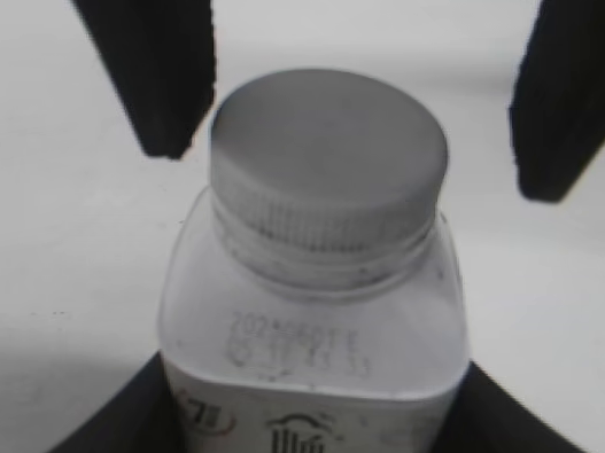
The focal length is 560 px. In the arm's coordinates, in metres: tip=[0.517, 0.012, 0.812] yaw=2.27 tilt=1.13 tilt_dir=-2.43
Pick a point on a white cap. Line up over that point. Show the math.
White cap: at (328, 148)
Where the gripper would land: (307, 386)
Error right in the picture ~ 0.003 m
Error up in the picture ~ 0.009 m
Picture right, in the arm's axes = (cos(yaw), sin(yaw)) = (cos(2.27), sin(2.27)) = (-0.644, 0.765)
Picture up, in the arm's axes = (-sin(yaw), cos(yaw)) = (-0.765, -0.644)
Move = error right * picture right + error up * picture up = 0.003 * (-0.644, 0.765) + 0.009 * (-0.765, -0.644) = (-0.009, -0.004) m
New position = tip + move = (0.517, 0.012) + (-0.009, -0.004) = (0.508, 0.008) m
Distance to move = sqrt((-0.009)**2 + (-0.004)**2) = 0.010 m
Lined up to begin with (within 0.02 m)? 0.010 < 0.02, so yes
